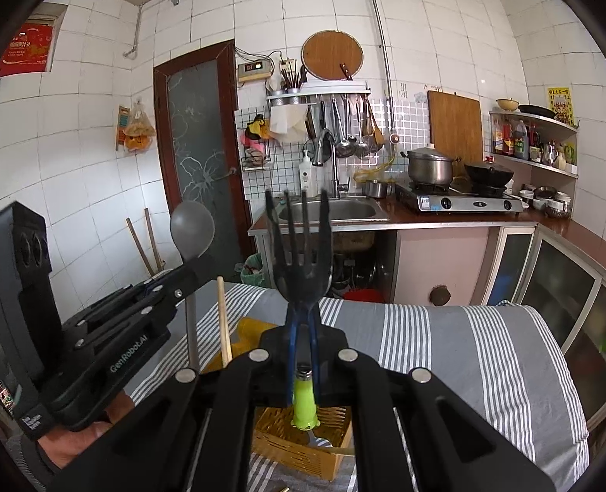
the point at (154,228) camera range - 63.8 inches
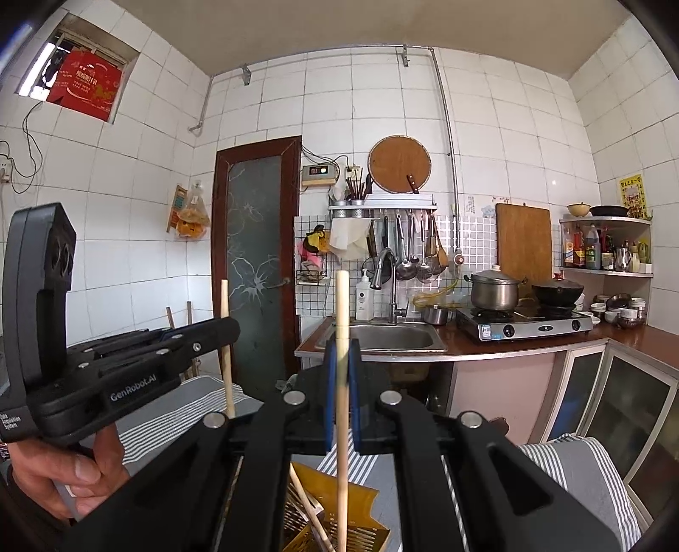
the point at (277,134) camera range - 59.0 inches
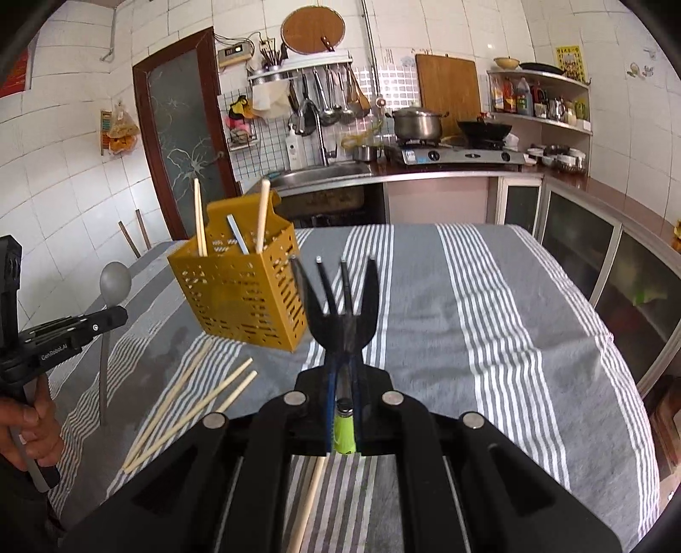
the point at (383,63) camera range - 44.7 inches
